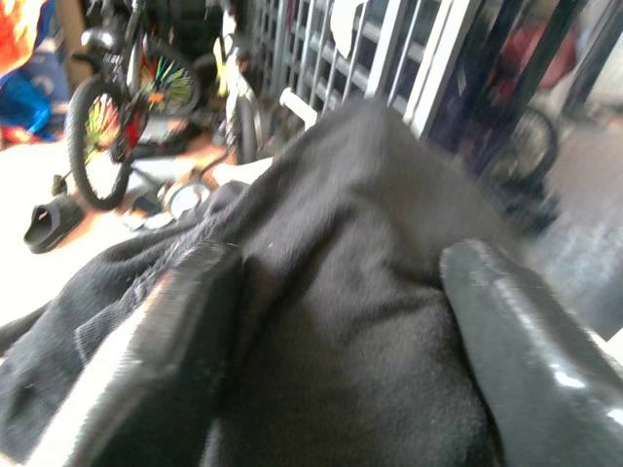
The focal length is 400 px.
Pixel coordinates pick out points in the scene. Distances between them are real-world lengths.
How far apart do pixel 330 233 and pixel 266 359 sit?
0.034 m

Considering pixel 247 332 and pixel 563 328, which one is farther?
pixel 247 332

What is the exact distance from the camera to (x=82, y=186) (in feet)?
3.640

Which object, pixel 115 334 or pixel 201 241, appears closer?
pixel 115 334

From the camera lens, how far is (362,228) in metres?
0.100

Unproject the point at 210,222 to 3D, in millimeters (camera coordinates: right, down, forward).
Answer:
(-30, -2, 119)

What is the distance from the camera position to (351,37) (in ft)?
3.754

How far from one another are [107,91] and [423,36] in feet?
2.998

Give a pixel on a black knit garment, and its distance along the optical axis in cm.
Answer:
(361, 293), 9.2 cm

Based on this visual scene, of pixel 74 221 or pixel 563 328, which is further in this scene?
pixel 74 221

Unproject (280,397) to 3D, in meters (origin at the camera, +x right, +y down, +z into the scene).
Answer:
(-0.006, 0.034, 0.079)

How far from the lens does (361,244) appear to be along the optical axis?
0.099 metres

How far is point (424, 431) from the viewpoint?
0.233 feet

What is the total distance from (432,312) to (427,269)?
0.015m

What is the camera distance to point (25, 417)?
0.336 feet

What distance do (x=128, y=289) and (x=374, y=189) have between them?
0.072 meters

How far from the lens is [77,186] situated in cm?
110.6

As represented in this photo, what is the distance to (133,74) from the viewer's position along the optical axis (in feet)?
4.252
